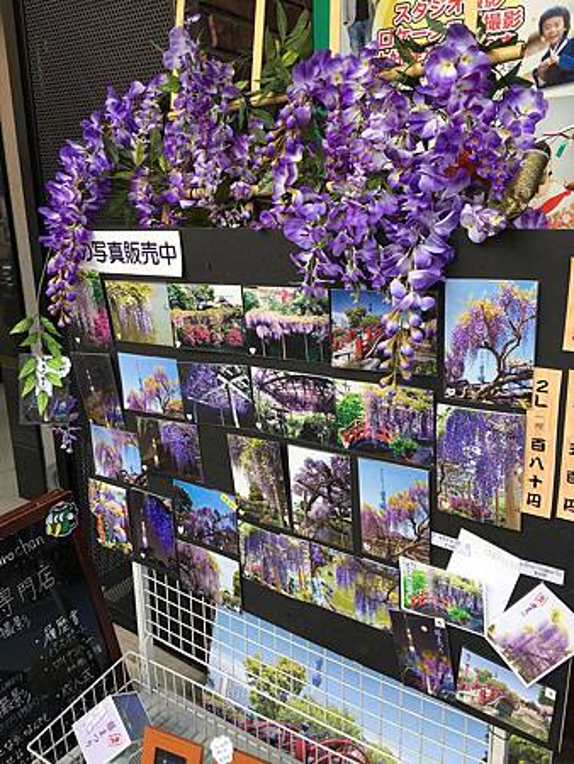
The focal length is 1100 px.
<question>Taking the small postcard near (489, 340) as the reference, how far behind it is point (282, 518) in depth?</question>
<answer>33 centimetres</answer>
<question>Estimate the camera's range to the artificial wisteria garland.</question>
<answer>167 centimetres</answer>
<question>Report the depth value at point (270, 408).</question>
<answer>185 centimetres</answer>
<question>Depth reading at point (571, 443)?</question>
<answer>153 centimetres</answer>
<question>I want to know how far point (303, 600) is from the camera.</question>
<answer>192 centimetres</answer>
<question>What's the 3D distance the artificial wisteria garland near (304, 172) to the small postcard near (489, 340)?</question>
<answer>38 centimetres</answer>
